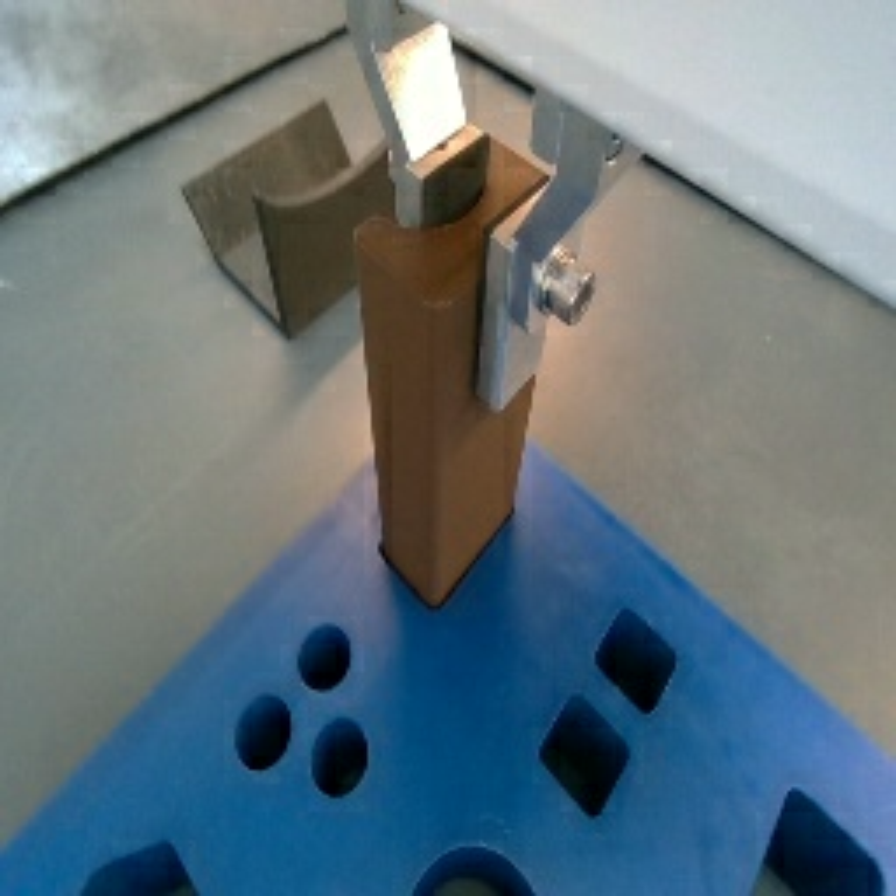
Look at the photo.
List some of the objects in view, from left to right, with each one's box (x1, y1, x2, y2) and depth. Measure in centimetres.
- blue board with holes: [0, 448, 896, 896]; 19.5 cm
- brown curved bracket: [182, 102, 396, 336]; 29.1 cm

